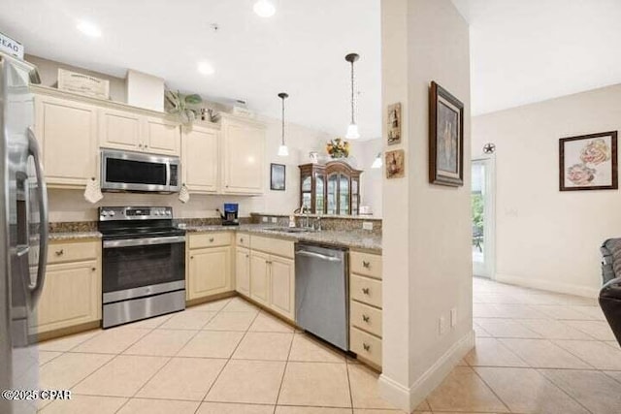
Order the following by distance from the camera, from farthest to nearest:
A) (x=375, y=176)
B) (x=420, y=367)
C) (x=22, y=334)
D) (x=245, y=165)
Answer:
(x=375, y=176), (x=245, y=165), (x=420, y=367), (x=22, y=334)

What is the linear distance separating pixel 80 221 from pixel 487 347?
4073mm

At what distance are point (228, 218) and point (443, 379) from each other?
119 inches

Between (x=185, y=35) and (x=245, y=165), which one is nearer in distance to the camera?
(x=185, y=35)

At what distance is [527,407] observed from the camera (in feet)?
5.01

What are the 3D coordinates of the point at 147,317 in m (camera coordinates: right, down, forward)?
(-1.68, 1.14, 2.75)

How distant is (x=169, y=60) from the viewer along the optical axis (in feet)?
9.10

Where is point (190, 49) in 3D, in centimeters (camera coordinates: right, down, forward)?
(-116, -152, 258)

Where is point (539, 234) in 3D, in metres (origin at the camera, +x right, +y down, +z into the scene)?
(3.22, 0.38, 3.77)

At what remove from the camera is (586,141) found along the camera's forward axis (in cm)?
339

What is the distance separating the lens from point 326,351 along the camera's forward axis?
7.06ft

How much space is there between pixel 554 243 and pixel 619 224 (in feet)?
2.14

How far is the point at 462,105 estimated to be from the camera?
2033mm

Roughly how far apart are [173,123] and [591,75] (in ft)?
15.7

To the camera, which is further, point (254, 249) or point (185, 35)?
point (254, 249)

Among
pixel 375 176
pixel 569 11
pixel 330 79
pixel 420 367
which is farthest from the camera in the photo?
pixel 375 176

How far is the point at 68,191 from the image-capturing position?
2.77 m

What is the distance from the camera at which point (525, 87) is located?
10.8ft

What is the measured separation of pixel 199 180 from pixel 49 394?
2300 millimetres

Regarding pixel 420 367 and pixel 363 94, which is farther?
pixel 363 94

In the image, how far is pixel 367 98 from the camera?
12.3ft

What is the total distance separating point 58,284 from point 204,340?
135 cm

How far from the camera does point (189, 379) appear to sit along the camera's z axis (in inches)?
70.6
